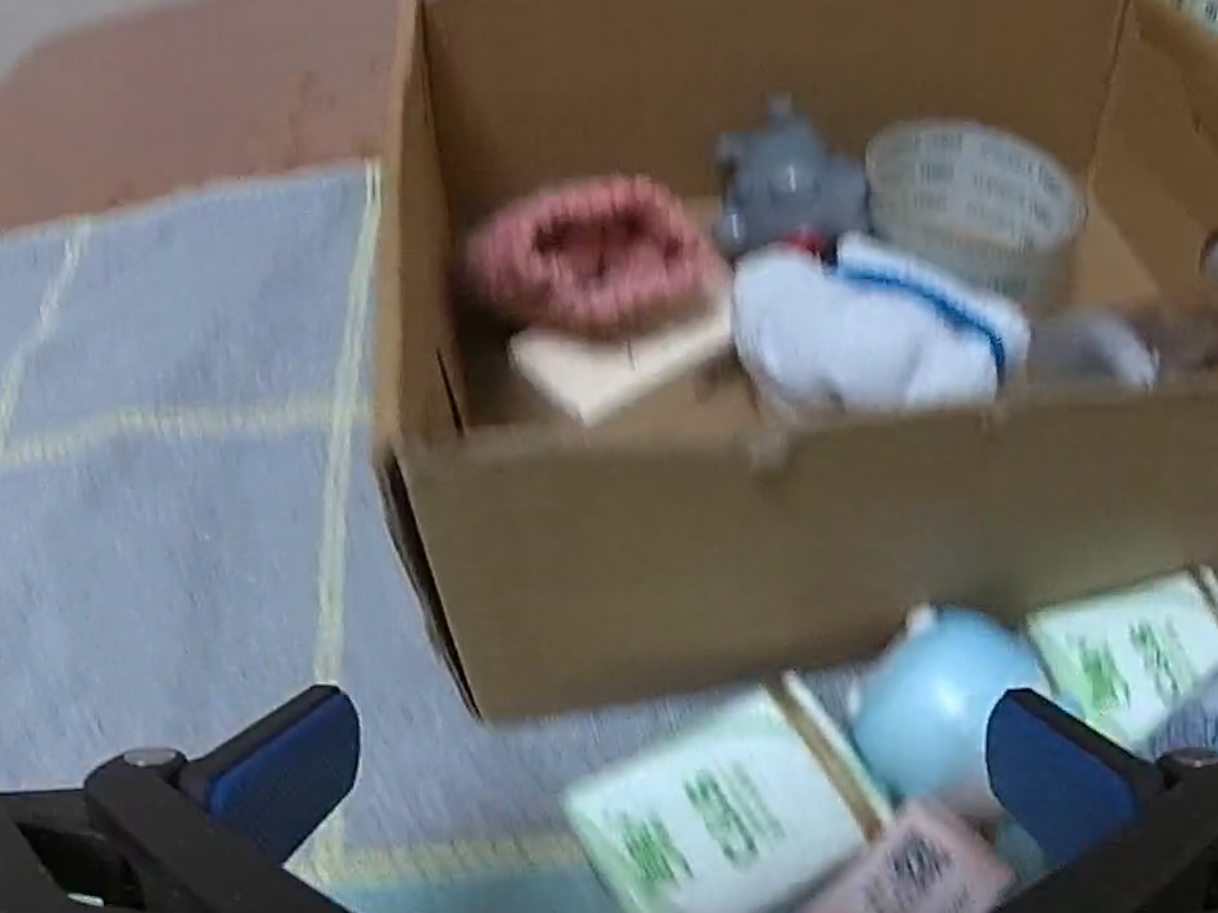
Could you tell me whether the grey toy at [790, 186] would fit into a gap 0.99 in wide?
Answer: no
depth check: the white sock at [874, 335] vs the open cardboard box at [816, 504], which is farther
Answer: the white sock
